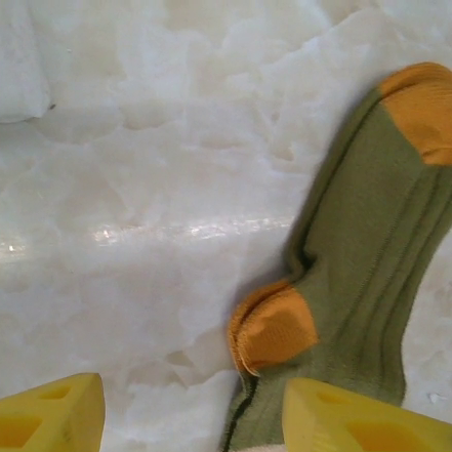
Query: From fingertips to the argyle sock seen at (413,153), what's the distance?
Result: Roughly 19.1 cm.
